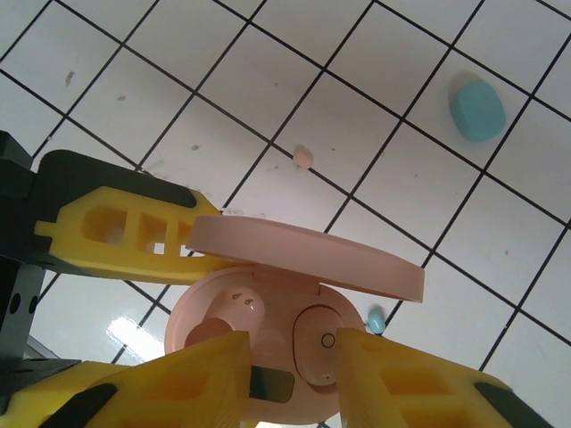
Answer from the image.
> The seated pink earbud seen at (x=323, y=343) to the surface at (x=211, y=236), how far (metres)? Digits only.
0.047
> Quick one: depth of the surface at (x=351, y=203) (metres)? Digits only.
0.361
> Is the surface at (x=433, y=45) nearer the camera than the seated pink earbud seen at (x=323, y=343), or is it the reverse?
seated pink earbud seen at (x=323, y=343)
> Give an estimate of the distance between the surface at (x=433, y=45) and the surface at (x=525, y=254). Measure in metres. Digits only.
0.240
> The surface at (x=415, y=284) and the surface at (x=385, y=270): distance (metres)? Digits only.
0.012
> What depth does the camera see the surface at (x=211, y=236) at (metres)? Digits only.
0.077
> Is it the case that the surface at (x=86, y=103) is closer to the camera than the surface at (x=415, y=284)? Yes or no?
No
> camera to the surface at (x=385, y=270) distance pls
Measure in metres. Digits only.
0.074
